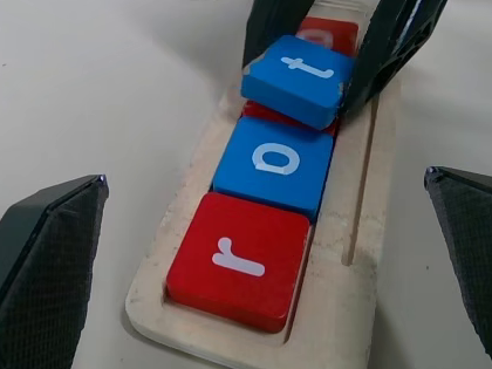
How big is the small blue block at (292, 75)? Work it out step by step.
True size ≈ 2.9 cm
Endpoints: (258, 60), (341, 97)
Size in pixels = √((341 − 258)² + (97 − 60)²) = 91 px
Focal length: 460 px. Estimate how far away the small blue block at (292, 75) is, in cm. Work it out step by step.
Depth = focal length × true size ÷ size in pixels = 460 × 2.9 ÷ 91 = 14.7 cm
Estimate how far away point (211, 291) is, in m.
0.111
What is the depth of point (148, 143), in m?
0.157
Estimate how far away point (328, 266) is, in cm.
12.4
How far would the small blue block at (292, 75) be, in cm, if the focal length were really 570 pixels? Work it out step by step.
Depth = focal length × true size ÷ size in pixels = 570 × 2.9 ÷ 91 = 18.2 cm
